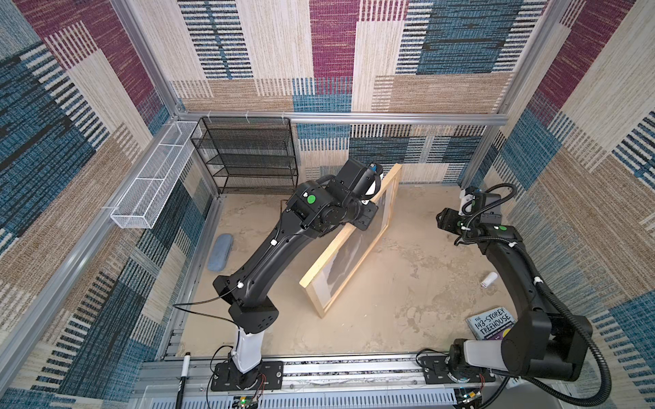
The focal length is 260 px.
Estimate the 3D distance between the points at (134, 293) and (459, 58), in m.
1.232
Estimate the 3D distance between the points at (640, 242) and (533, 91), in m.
0.539
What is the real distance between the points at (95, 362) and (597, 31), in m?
1.459
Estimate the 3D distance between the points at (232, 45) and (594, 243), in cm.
113.6
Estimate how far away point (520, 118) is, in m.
0.900
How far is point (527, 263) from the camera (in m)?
0.508
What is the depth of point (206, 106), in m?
0.945
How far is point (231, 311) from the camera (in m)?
0.436
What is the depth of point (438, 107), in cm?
97.8
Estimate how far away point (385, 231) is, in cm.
99.8
